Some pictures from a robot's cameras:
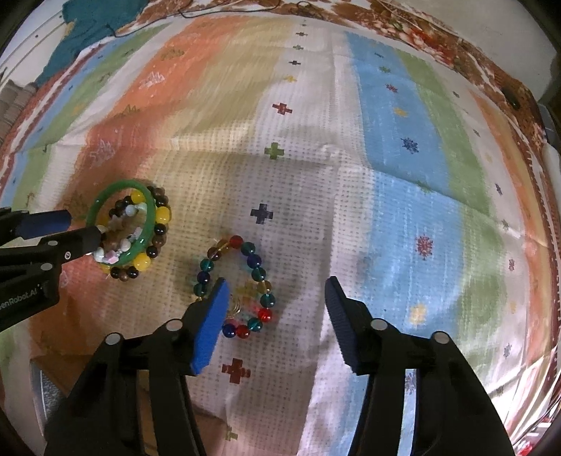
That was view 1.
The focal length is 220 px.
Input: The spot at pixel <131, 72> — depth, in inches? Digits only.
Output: 8.7
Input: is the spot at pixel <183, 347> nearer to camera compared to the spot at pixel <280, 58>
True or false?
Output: True.
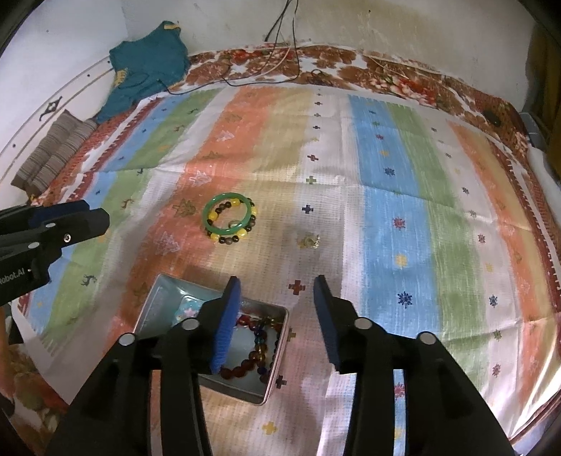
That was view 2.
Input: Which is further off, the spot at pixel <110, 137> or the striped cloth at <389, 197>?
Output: spot at pixel <110, 137>
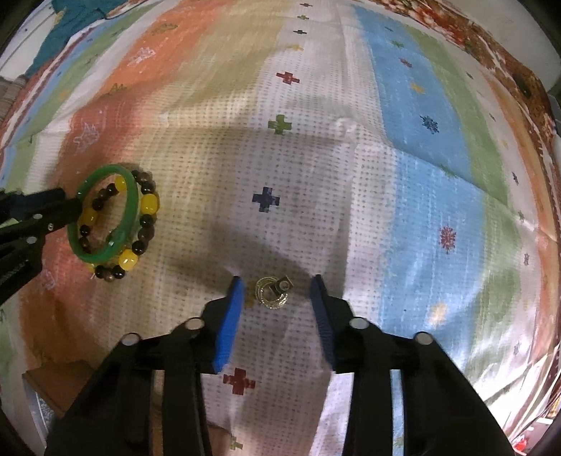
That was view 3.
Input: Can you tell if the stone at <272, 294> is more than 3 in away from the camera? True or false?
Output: True.
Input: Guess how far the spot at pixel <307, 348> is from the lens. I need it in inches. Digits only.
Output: 4.5
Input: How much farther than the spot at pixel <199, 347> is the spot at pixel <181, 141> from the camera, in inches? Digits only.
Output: 2.8
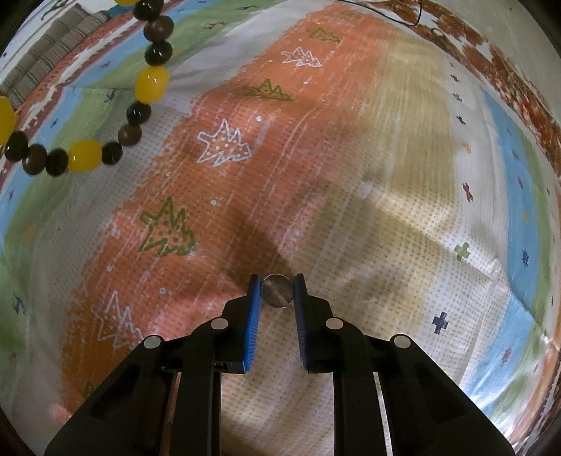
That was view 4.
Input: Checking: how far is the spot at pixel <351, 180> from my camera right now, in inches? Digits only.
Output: 5.4
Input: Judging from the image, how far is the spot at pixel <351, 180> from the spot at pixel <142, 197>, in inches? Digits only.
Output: 5.4
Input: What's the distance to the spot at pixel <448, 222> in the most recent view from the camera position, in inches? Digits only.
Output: 5.1
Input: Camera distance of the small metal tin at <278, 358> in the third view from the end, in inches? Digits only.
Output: 6.4
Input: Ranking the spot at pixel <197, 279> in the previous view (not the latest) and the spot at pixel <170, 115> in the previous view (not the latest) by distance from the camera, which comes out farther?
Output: spot at pixel <170, 115> in the previous view (not the latest)
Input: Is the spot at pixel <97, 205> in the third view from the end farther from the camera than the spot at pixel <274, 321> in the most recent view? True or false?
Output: True.
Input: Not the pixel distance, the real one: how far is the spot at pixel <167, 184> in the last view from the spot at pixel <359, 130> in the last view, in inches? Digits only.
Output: 5.6
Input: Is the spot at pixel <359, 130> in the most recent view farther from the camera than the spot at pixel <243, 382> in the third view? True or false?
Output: True.
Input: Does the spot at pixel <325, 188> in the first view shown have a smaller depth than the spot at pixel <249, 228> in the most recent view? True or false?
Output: False.
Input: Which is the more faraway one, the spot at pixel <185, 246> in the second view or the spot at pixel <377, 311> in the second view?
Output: spot at pixel <185, 246> in the second view
